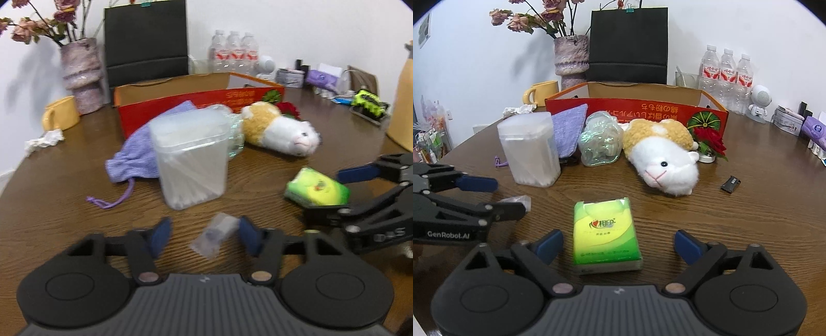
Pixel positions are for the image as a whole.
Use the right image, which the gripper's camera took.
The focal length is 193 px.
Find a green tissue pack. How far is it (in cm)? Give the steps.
Pixel: (606, 232)
Opposite edges: (573, 238), (636, 233)
Apparent size = sqrt((636 - 573)^2 + (238 - 233)^2) = 63 px
Real size ≈ 4.8 cm
Distance from the camera = focal length * real size / apparent size = 193 * 4.8 / 63 = 14.7 cm
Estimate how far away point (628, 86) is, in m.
0.47
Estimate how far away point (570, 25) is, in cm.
52.7
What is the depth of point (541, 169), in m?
0.21
